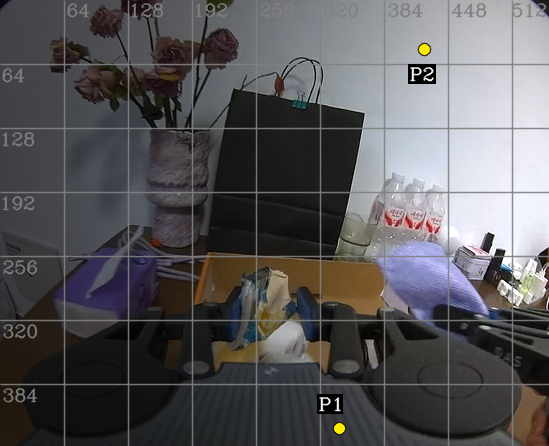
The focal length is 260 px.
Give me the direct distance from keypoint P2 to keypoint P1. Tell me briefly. The direct distance between keypoint P2 and keypoint P1 works out to 29.5 inches.
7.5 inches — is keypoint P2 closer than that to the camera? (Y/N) N
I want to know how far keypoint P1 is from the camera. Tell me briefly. Keypoint P1 sits 1.5 inches from the camera.
